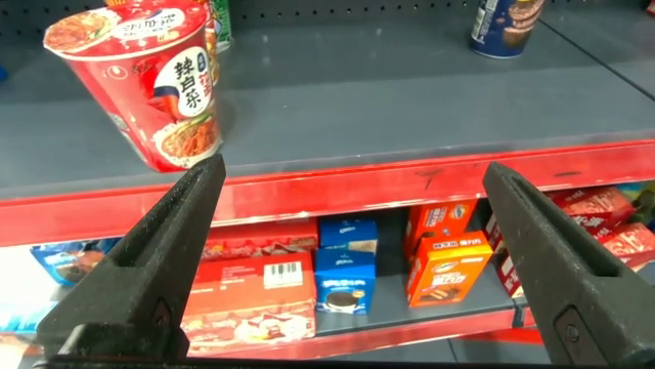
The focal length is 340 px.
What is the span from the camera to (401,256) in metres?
0.68

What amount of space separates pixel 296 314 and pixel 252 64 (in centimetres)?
34.6

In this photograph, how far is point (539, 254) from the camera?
0.09m

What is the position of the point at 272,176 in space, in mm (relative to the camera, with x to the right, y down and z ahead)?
(-45, -11, 282)

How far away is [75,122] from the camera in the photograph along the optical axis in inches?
12.59

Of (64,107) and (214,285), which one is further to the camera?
(214,285)

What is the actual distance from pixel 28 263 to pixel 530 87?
82.1 centimetres

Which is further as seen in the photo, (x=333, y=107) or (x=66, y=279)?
(x=66, y=279)

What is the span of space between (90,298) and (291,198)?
0.22 meters

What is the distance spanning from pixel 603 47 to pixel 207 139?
0.49m

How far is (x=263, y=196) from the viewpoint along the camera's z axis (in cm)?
28.6

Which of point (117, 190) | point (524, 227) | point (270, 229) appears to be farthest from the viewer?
point (270, 229)

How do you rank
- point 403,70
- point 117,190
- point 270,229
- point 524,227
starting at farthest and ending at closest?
point 270,229 > point 403,70 > point 117,190 > point 524,227

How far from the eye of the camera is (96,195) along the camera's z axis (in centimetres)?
26.9

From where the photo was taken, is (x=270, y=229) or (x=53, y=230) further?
(x=270, y=229)

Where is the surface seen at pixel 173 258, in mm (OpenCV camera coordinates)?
(-39, 18, 85)

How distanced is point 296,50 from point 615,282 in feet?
1.34

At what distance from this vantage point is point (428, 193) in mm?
301

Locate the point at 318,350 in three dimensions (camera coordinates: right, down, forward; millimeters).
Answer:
(-14, 282, 589)

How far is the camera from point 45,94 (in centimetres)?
34.9

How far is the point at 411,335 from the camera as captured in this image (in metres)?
0.61

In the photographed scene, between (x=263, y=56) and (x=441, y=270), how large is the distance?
0.42 m

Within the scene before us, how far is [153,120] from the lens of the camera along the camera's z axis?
24.0 cm
